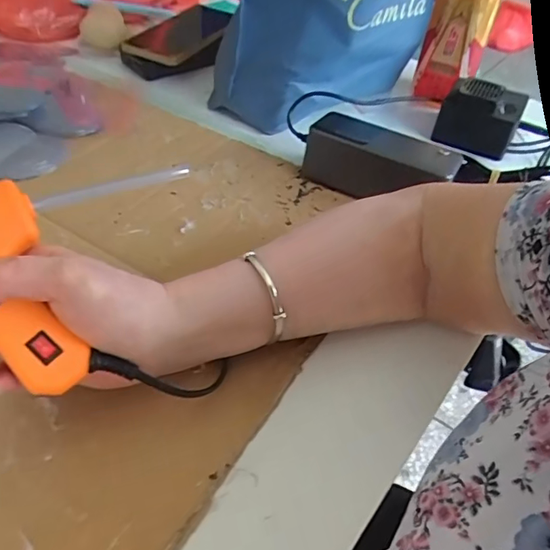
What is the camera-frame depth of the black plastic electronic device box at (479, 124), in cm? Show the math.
Opposite edges: (441, 104), (516, 130)
Physical size parallel to the image plane ≈ 7.9 cm
Apparent size = sqrt((516 - 441)^2 + (130 - 104)^2) = 79 px
Focal length ≈ 500 px
Depth = focal length * physical size / apparent size = 500 * 7.9 / 79 = 50.0 cm
